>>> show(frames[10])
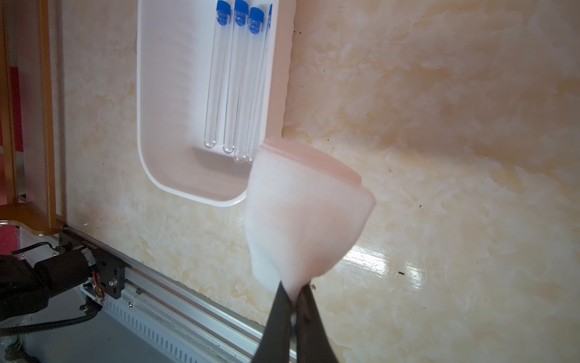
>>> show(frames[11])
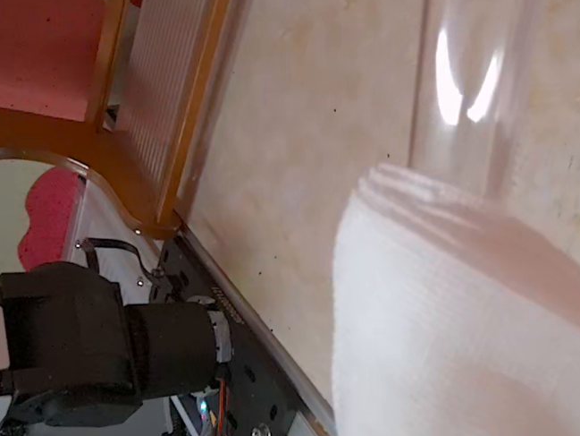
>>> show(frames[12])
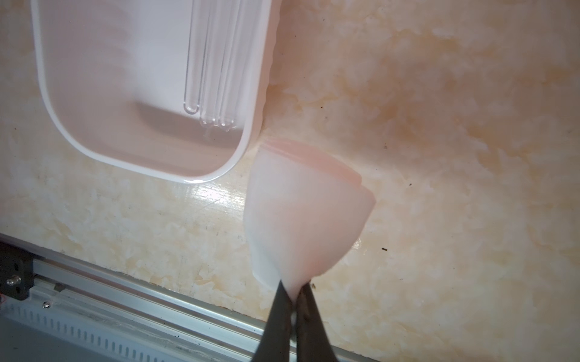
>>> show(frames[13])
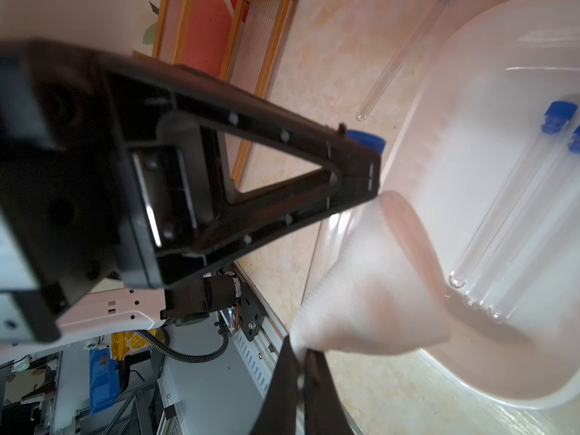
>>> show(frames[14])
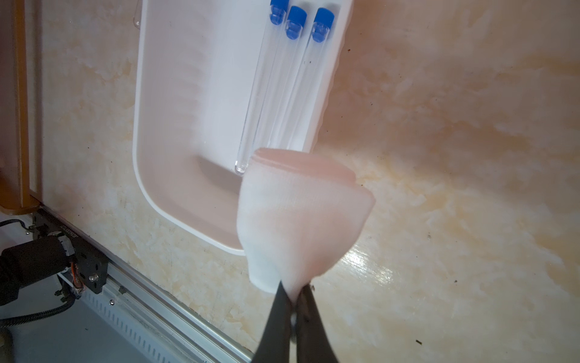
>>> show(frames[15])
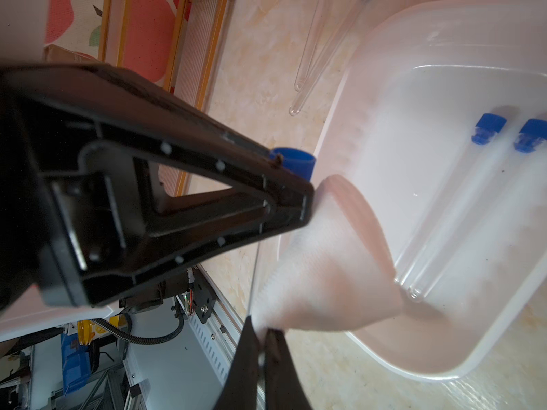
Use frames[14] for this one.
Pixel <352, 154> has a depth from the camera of 18.8 centimetres.
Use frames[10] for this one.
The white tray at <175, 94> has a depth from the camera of 26.0 centimetres.
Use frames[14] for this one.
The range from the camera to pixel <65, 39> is 30.1 centimetres.
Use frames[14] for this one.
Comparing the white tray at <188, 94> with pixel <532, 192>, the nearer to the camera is pixel <532, 192>.
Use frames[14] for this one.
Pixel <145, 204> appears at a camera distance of 29.2 centimetres.
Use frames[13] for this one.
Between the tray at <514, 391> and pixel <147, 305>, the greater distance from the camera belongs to pixel <147, 305>.
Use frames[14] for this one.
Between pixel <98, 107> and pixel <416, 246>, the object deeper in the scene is pixel <98, 107>.
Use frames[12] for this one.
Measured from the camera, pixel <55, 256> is 27.4 centimetres away.
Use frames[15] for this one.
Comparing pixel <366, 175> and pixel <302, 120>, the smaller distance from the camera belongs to pixel <366, 175>.
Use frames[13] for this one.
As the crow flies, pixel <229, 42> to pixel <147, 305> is 52.7 centimetres.
